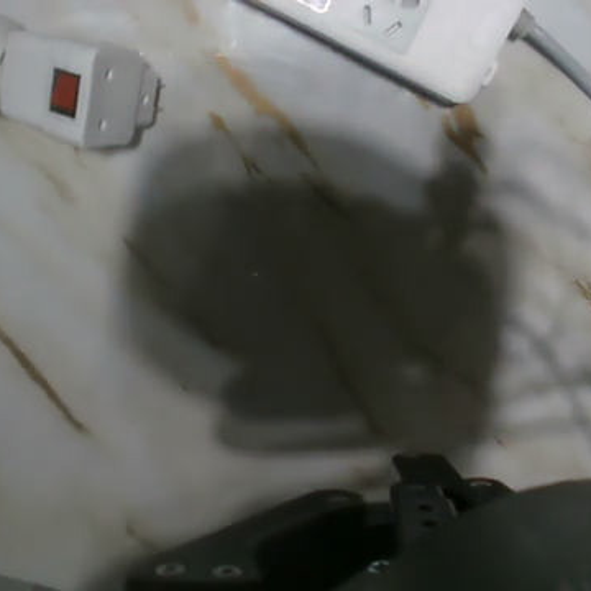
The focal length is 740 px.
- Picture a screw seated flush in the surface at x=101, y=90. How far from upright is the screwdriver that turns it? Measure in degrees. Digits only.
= 72
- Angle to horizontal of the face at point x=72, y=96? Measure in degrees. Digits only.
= 16
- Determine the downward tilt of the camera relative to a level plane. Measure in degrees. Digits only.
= 71
